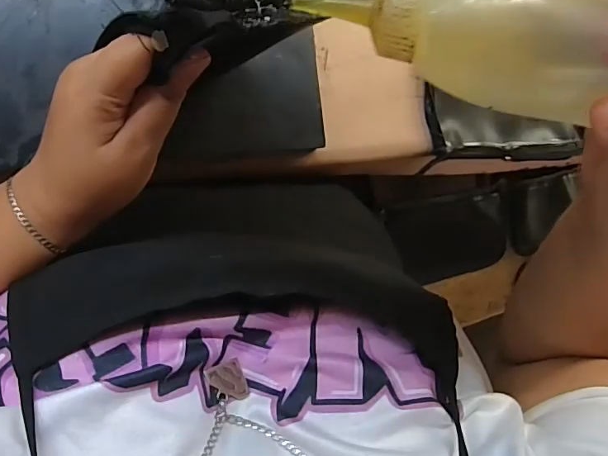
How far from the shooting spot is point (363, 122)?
1.441 feet

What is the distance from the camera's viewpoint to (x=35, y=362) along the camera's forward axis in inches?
7.88

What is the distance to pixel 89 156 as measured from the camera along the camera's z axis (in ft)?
0.74

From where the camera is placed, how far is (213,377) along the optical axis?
22.6cm

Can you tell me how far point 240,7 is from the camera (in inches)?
5.51

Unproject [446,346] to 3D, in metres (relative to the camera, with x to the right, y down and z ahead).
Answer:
(0.078, 0.066, 0.267)

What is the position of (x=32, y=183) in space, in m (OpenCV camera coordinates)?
(-0.146, -0.021, 0.246)

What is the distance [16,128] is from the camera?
12.70 inches

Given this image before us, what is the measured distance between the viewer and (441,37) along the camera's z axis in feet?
0.45

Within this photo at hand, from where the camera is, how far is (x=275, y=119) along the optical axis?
1.292 feet

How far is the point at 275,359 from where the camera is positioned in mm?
235
